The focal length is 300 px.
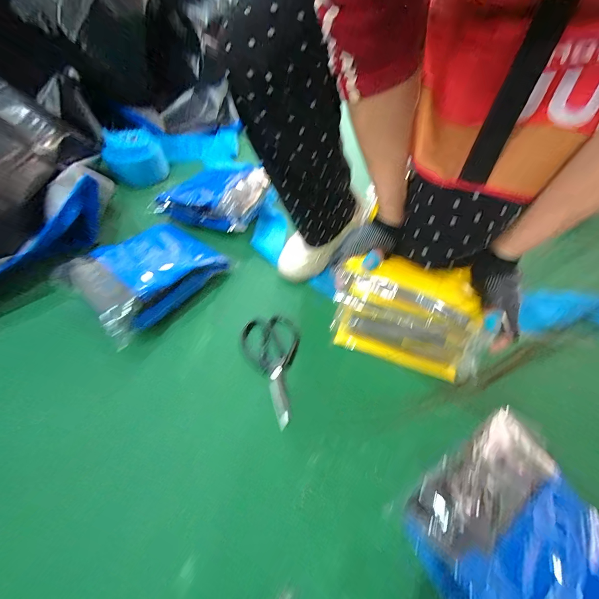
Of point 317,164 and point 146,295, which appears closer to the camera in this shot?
point 317,164

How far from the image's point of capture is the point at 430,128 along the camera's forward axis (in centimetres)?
36.8

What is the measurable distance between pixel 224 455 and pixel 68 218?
1.880 feet

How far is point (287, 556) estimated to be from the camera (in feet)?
1.17

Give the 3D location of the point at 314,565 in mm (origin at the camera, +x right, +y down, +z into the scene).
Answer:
(18, 318, 354)

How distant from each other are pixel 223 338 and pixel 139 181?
0.61m

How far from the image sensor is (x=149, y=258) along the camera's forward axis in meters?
0.58

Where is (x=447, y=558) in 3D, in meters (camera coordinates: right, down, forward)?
(0.155, 0.271, 0.310)

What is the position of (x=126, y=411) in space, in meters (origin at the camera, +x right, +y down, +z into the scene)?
(-0.275, 0.177, 0.470)

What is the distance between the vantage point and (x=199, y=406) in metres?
0.47

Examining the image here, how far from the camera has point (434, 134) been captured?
1.214ft

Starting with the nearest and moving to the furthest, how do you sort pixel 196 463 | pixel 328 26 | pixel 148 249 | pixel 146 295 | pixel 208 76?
pixel 328 26
pixel 196 463
pixel 146 295
pixel 148 249
pixel 208 76

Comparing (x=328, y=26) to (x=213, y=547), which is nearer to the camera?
(x=328, y=26)

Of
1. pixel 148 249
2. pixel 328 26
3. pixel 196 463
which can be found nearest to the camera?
pixel 328 26

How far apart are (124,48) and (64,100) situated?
0.818 feet

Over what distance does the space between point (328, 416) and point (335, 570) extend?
0.600 ft

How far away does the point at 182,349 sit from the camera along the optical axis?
538 millimetres

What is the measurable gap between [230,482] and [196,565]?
90 mm

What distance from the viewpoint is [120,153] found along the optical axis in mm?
826

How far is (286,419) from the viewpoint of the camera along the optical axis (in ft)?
1.51

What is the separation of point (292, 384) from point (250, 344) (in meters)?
0.11

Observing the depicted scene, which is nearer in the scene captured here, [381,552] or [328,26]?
[328,26]

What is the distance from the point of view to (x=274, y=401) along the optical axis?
1.561 ft
